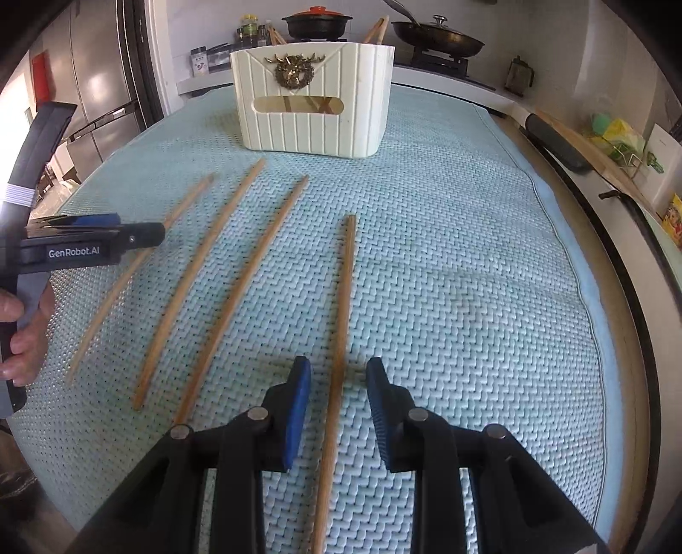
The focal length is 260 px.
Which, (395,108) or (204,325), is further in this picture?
(395,108)

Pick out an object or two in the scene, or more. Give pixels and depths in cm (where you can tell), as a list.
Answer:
- fridge [93, 98]
- cream ribbed holder [315, 124]: 21.6 cm

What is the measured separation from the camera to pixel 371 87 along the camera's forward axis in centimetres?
17.7

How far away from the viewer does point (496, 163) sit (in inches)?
10.47

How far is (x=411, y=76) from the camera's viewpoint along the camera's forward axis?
1.516ft

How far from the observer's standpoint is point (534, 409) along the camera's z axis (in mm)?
109

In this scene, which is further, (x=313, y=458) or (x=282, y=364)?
(x=282, y=364)

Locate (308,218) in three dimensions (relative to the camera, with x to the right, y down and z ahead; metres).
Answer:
(-0.021, -0.056, 0.189)

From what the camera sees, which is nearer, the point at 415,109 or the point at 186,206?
the point at 186,206

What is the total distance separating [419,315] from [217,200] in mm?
187

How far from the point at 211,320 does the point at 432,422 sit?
0.127 meters

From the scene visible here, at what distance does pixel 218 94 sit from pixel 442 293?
721 millimetres

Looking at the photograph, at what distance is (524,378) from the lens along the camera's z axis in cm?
12.2

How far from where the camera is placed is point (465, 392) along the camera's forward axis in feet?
0.390

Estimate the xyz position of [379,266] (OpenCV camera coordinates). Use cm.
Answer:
(2.7, -1.7, 16.4)

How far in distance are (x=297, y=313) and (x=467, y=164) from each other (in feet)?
0.860

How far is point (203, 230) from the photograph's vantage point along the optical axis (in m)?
0.181

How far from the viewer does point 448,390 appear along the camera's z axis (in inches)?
4.72
